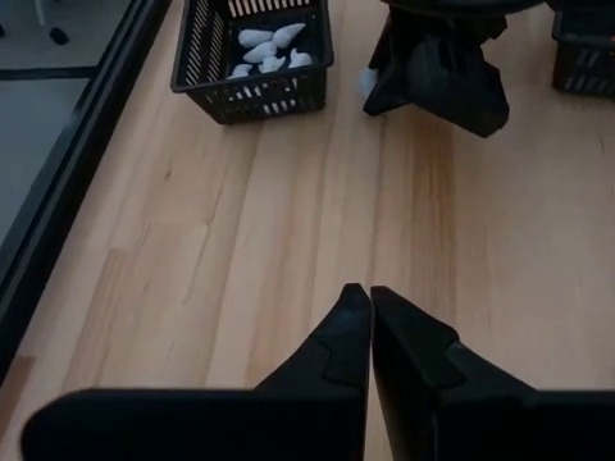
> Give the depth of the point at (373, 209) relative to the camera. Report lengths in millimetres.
Somewhere near 274 mm.
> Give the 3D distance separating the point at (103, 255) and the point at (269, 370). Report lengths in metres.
That's roughly 0.151 m.
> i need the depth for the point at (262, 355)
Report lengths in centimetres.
Close to 24.4 cm.
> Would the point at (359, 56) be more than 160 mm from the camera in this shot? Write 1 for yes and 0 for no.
1
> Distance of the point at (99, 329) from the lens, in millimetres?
Close to 275 mm.
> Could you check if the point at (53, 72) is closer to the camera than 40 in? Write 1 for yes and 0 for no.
0
